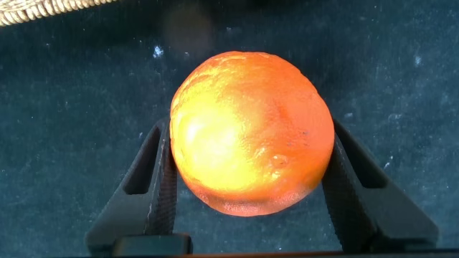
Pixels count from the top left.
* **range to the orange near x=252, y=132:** 3 inches
